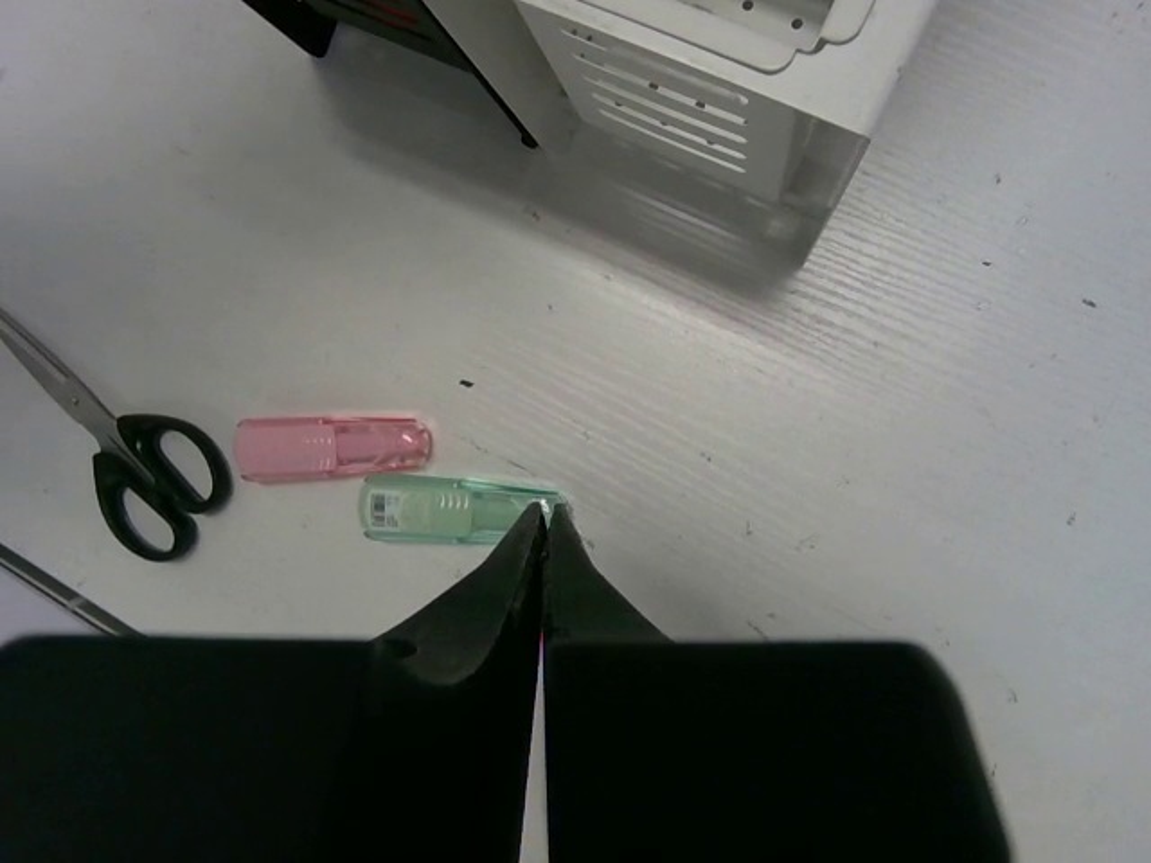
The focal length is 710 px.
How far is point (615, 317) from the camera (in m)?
0.27
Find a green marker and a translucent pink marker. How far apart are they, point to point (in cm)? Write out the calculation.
Green marker: at (405, 507), depth ≈ 27.8 cm
Translucent pink marker: at (285, 448), depth ≈ 29.6 cm
Offset across the image ≈ 6.0 cm
Depth offset = 29.6 − 27.8 = 1.8 cm
Distance = √(offset across the image² + depth offset²) = √(6.0² + 1.8²) = 6.3 cm
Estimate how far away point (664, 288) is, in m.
0.26
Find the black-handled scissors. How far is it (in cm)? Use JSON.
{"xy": [130, 462], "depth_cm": 31.4}
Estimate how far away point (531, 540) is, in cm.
12.2
